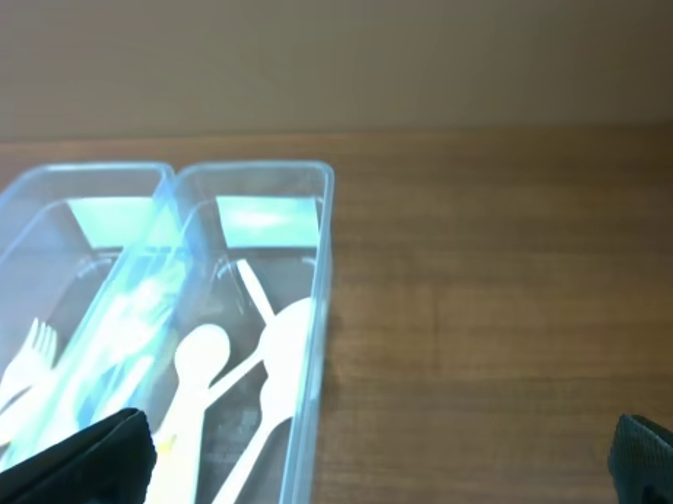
The fingertips would draw level with the white fork near (29, 365) after a forward move of 23.0cm.
With respect to the fingers, the white fork near (29, 365) is located on the left.
The Euclidean distance from the gripper fingertips to the white utensil near (283, 341) is 28.8cm.
